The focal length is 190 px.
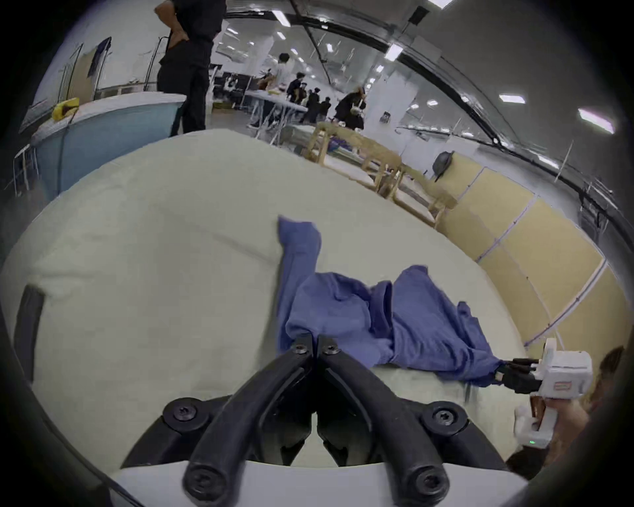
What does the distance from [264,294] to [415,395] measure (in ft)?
0.94

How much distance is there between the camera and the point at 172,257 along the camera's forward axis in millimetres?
221

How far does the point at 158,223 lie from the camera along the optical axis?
0.24 meters

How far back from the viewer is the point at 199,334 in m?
0.18

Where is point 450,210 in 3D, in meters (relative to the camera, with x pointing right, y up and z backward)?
(1.820, 0.601, -2.095)

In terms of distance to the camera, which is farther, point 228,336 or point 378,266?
point 378,266

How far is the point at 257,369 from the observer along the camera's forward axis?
0.589 feet

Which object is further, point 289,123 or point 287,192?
point 289,123

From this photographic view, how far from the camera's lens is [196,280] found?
21.9 centimetres

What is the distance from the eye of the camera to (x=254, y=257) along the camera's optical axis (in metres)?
0.29

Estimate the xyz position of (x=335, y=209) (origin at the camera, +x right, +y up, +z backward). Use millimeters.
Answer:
(54, 133, -539)

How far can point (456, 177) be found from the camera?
2.15 meters

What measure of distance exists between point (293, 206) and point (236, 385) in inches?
15.48

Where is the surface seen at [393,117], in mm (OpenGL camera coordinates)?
(2506, 4525, -4761)

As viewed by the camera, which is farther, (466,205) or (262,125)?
(466,205)

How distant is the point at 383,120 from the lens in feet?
16.04

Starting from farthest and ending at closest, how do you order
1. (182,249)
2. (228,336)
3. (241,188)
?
(241,188) → (182,249) → (228,336)

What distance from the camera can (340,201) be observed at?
23.74 inches

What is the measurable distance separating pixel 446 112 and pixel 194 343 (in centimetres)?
851.9

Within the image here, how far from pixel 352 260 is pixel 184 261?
31.4cm

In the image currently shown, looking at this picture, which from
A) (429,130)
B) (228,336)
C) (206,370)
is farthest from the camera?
(429,130)

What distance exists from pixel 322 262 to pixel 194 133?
0.76 meters

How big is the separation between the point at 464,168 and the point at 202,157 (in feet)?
10.22
